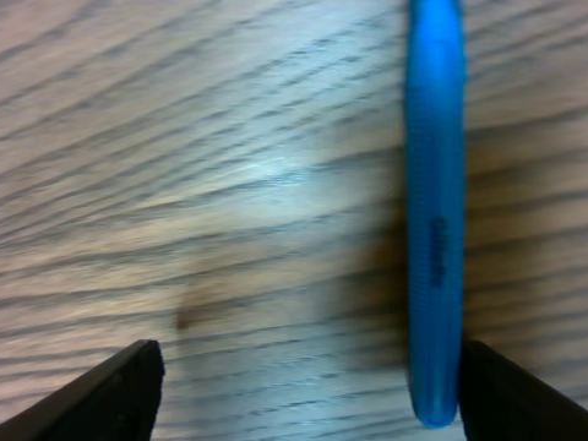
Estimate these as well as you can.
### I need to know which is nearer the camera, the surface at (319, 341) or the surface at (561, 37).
surface at (561, 37)

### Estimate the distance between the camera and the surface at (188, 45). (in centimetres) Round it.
9

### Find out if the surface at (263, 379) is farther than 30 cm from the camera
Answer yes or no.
no

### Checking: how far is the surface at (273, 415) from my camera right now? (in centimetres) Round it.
11

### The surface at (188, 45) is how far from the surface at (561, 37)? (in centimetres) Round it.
8

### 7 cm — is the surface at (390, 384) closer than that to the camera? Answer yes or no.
no

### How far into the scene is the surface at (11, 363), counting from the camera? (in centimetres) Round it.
12

